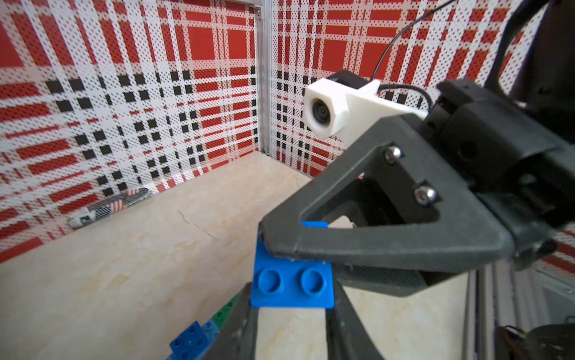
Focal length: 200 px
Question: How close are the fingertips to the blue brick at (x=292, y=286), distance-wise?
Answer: roughly 1.8 cm

